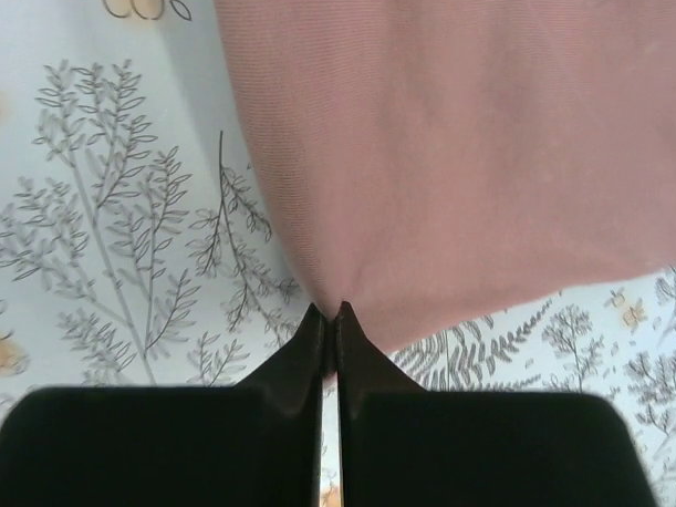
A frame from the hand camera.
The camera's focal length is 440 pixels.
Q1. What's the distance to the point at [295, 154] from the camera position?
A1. I'd say 13.7 centimeters.

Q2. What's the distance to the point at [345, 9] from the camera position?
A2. I'd say 12.6 centimeters.

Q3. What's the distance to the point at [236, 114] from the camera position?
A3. I'd say 13.8 centimeters.

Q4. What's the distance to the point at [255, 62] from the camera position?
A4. I'd say 12.3 centimeters.

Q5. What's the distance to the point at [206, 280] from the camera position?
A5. I'd say 16.1 centimeters.

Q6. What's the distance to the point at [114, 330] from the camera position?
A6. I'd say 16.3 centimeters.

